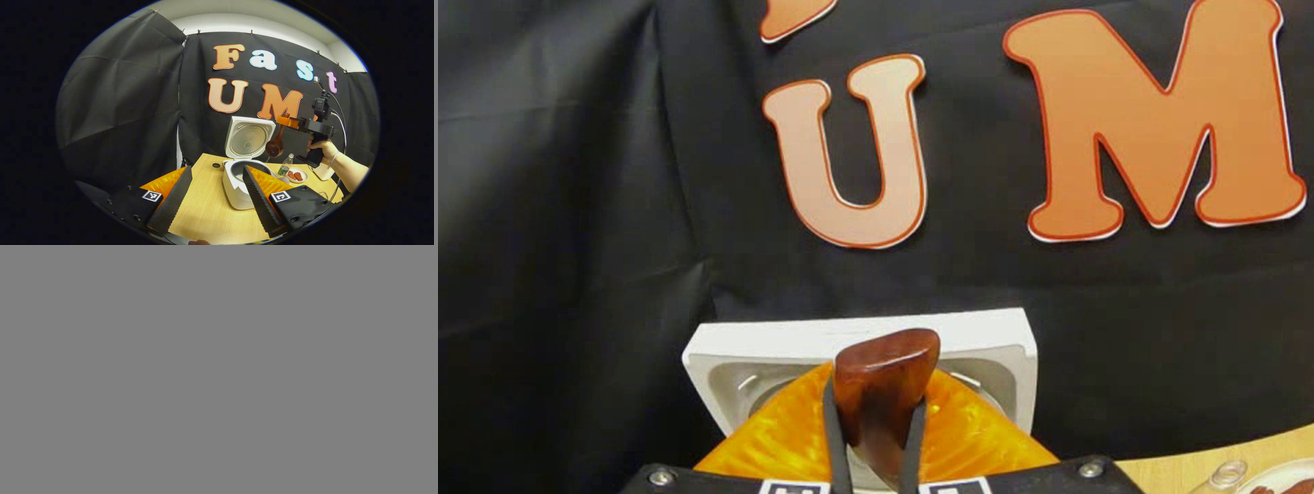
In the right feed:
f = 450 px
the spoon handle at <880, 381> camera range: 10 centimetres.
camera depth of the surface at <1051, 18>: 44 centimetres.
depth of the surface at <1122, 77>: 42 centimetres.
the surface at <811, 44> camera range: 63 centimetres.
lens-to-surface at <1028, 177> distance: 52 centimetres.
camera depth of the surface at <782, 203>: 77 centimetres.
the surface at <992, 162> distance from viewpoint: 54 centimetres.
